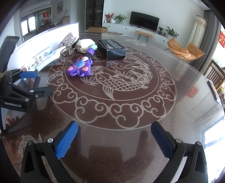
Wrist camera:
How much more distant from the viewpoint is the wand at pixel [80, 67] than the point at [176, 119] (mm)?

33

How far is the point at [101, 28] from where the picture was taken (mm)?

2128

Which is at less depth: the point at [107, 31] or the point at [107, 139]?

point at [107, 139]

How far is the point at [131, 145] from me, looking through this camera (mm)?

102

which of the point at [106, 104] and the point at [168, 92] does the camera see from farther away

point at [168, 92]

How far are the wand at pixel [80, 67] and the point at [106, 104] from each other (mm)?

97

